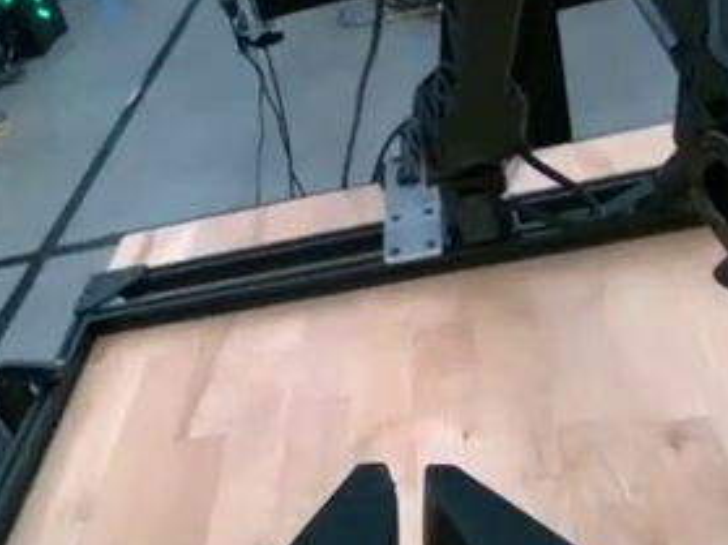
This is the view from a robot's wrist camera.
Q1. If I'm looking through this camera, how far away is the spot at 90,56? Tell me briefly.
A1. Roughly 176.7 inches from the viewpoint.

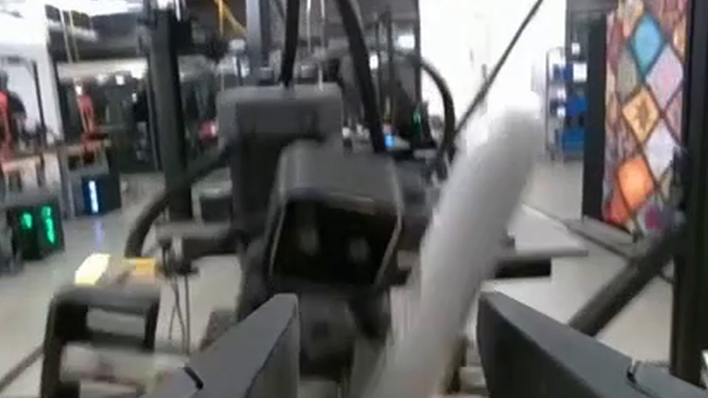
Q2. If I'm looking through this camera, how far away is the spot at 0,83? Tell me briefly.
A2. Roughly 187.5 inches from the viewpoint.

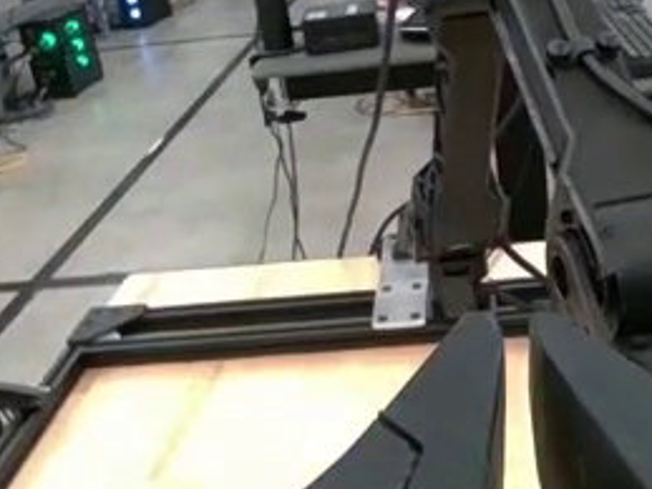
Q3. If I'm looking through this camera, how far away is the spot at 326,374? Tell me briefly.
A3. Roughly 29.0 inches from the viewpoint.

